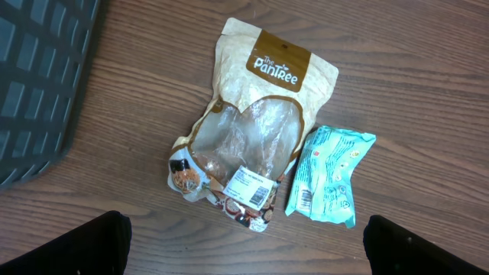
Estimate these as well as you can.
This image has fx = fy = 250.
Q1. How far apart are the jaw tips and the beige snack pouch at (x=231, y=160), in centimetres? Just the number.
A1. 17.9

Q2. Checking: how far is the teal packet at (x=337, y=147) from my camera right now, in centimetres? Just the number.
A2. 28.5

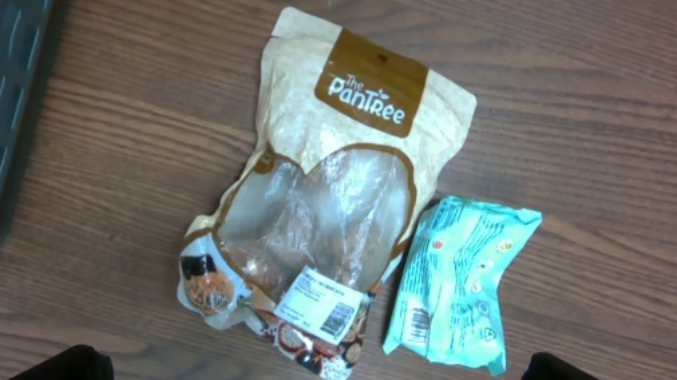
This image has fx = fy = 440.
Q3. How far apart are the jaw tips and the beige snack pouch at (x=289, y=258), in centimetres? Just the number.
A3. 17.9

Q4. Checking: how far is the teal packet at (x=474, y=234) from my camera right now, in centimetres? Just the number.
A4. 28.5

